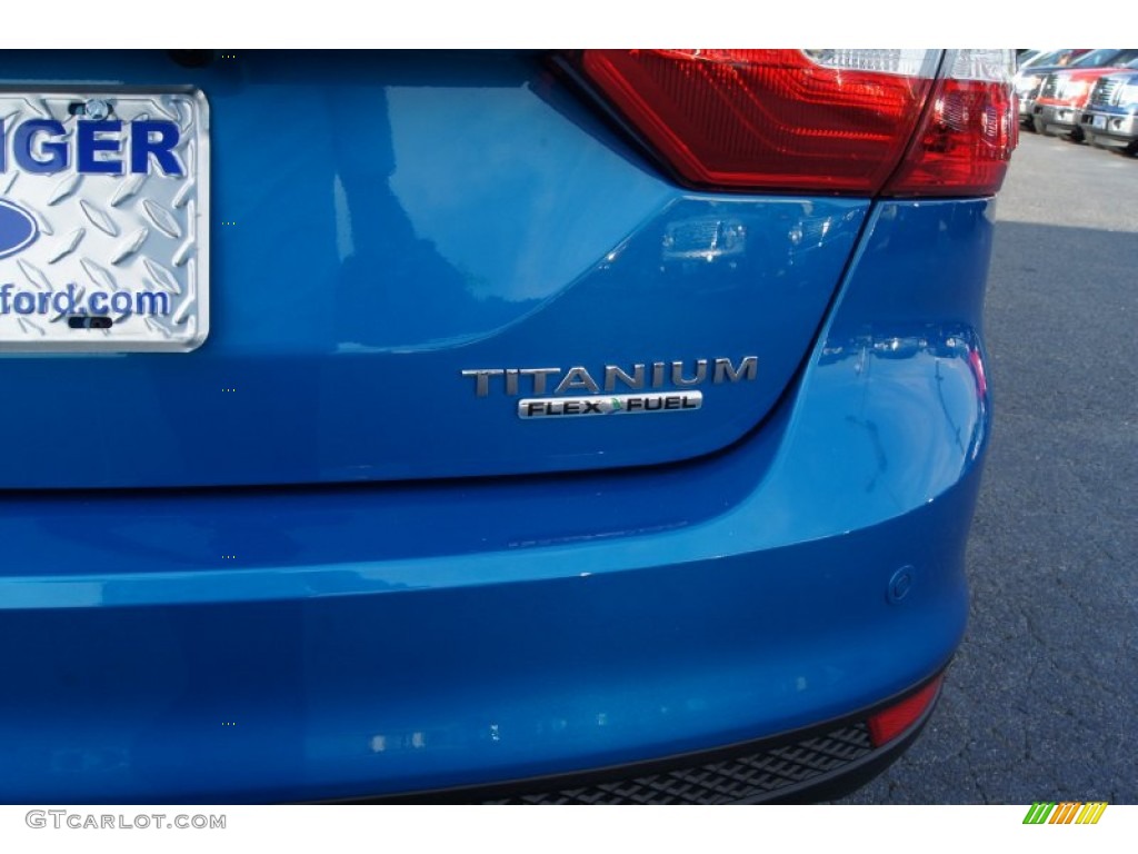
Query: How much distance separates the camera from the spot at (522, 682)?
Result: Around 103.7 centimeters.
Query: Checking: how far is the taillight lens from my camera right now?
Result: The camera is 103.1 centimeters from the taillight lens.
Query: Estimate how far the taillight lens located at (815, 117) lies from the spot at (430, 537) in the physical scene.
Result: About 34.1 centimeters, straight-line.
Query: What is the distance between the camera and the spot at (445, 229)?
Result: Maybe 98.8 centimeters.
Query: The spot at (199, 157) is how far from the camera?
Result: Around 95.5 centimeters.
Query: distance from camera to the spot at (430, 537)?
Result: Estimated at 102.8 centimeters.
